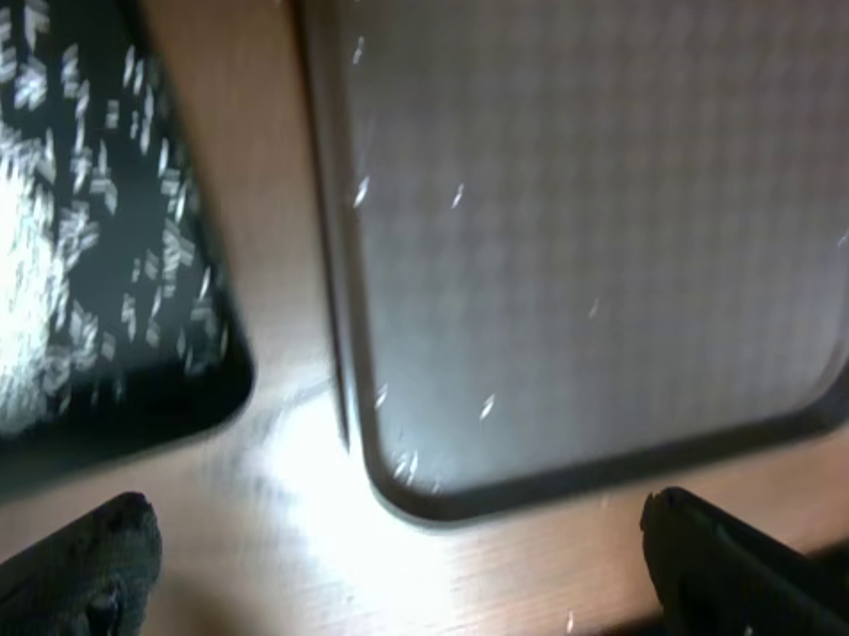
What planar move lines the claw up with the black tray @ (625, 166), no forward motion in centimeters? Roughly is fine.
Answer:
10 centimetres right; 2 centimetres up
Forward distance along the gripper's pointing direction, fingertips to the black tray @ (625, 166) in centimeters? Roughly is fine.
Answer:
19 centimetres
